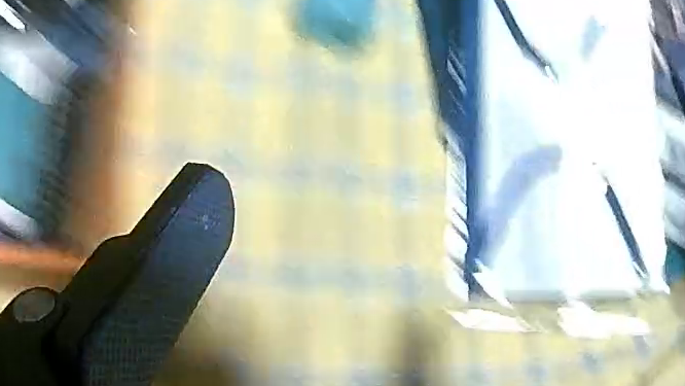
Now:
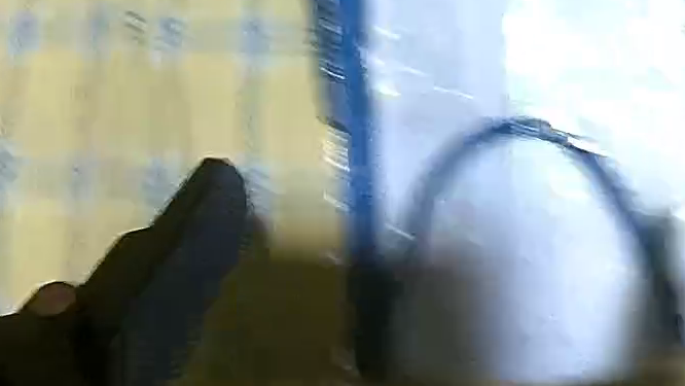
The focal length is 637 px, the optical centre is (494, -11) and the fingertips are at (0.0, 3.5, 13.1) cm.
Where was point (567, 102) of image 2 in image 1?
[585, 149]
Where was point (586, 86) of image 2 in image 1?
[595, 141]
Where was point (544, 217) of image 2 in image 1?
[574, 217]
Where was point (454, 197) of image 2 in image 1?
[525, 201]
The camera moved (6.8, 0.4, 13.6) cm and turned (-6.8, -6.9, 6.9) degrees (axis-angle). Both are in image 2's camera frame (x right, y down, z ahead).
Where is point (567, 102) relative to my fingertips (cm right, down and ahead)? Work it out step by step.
In image 1: (585, 149)
Lens distortion: small
Without the rotation = (585, 149) rotated by (6.8, 6.9, -6.9) degrees = (676, 57)
Disparity in x = 676 - 567 = 109 px
Pixels from centre = 676 - 494 = 182 px
Depth = (focal length * move right - pixels from centre * move ahead) / disparity = (637 * 6.8 - 182 * 13.6) / 109 = (4331.6 - 2475.2) / 109 = 1856.4 / 109 = 17.0 cm
Right of the camera = (x - centre x) * depth / focal length = (567 - 494) * 17.0 / 637 = 1.9 cm
Down from the camera = (y - centre y) * depth / focal length = (102 - (-11)) * 17.0 / 637 = 3.0 cm
From the fingertips = (right, down, depth) - fingertips = (1.9, 3.0, 17.0) - (0.0, 3.5, 13.1) = (1.9, -0.5, 3.9) cm
Between the fingers? no
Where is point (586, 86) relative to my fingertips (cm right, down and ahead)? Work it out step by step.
In image 1: (595, 141)
Lens distortion: small
Without the rotation = (595, 141) rotated by (6.8, 6.9, -6.9) degrees = (686, 48)
Disparity in x = 686 - 586 = 100 px
Pixels from centre = 686 - 494 = 192 px
Depth = (focal length * move right - pixels from centre * move ahead) / disparity = (637 * 6.8 - 192 * 13.6) / 100 = (4331.6 - 2611.2) / 100 = 1720.4 / 100 = 17.2 cm
Right of the camera = (x - centre x) * depth / focal length = (586 - 494) * 17.2 / 637 = 2.5 cm
Down from the camera = (y - centre y) * depth / focal length = (86 - (-11)) * 17.2 / 637 = 2.6 cm
From the fingertips = (right, down, depth) - fingertips = (2.5, 2.6, 17.2) - (0.0, 3.5, 13.1) = (2.5, -0.9, 4.1) cm
Between the fingers? no
